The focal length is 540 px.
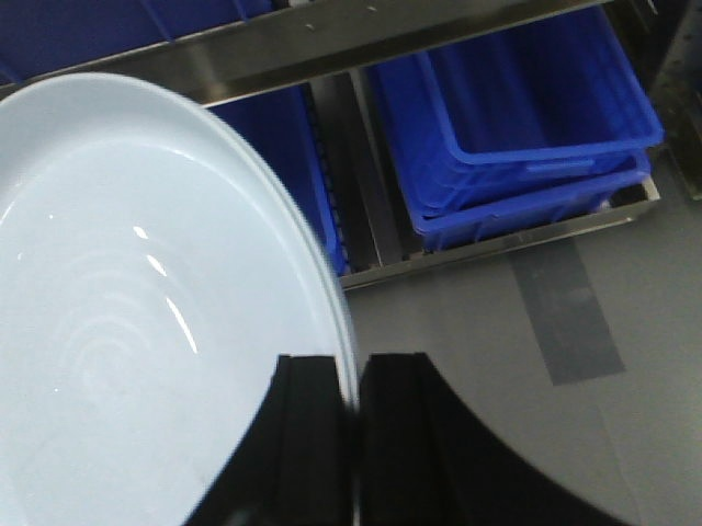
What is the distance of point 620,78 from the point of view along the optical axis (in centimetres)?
83.2

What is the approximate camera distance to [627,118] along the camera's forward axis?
82.8 centimetres

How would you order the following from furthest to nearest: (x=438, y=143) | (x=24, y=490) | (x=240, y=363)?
(x=438, y=143)
(x=24, y=490)
(x=240, y=363)

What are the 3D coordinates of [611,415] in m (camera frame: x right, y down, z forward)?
(0.470, 0.307, 0.985)

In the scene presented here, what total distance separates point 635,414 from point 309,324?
1034mm

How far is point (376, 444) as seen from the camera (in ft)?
0.283

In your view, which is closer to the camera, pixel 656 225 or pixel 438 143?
pixel 438 143

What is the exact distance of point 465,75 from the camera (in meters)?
1.035

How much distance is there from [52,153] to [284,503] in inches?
5.27

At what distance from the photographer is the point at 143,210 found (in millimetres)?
153

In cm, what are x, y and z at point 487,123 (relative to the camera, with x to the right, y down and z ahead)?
(25.9, -23.2, 102.7)

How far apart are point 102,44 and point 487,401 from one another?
0.909 meters

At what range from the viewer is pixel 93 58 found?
45.2 cm

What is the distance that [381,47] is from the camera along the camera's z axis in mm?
513

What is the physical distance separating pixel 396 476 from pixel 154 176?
0.353 ft

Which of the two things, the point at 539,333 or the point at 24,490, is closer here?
the point at 24,490

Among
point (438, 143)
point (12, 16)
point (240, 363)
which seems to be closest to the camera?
point (240, 363)

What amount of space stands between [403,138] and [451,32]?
1.194 ft

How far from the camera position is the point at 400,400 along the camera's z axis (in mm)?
96

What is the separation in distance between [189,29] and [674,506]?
1136 millimetres

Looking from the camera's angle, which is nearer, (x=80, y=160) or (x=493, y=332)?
(x=80, y=160)

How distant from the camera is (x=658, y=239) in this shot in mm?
1053

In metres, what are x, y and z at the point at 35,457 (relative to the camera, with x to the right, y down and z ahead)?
(-0.093, 0.063, 0.162)
